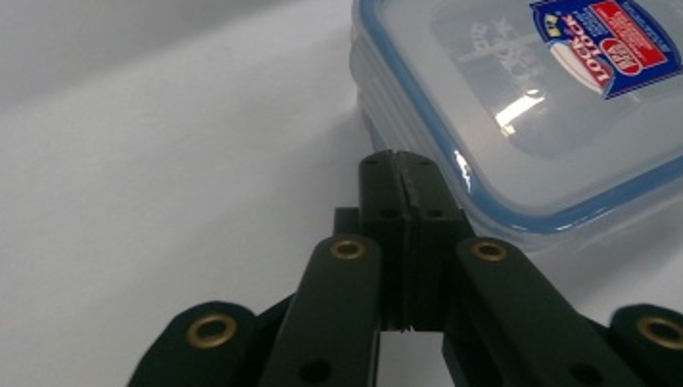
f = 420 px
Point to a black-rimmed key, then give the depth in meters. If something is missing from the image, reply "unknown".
unknown
